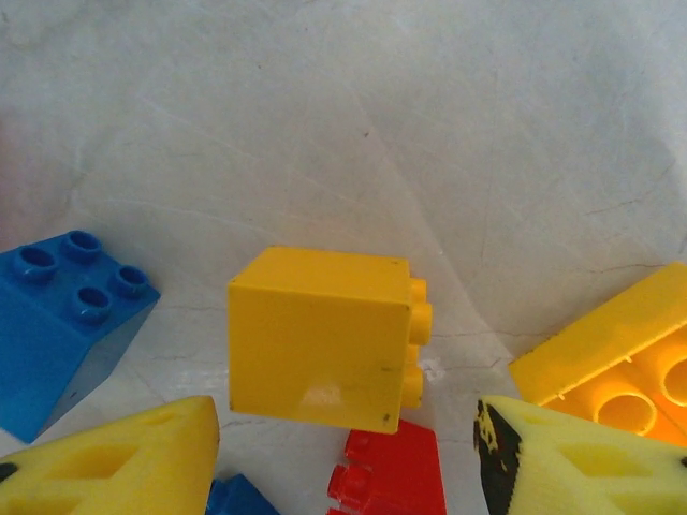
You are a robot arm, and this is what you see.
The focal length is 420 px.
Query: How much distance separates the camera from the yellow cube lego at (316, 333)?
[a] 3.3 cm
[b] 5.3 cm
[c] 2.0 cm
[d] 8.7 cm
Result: d
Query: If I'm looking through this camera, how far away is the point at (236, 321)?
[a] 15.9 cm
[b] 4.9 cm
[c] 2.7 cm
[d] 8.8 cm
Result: d
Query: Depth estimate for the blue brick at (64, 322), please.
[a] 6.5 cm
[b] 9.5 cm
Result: b
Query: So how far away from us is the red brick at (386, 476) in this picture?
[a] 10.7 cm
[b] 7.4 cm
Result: a
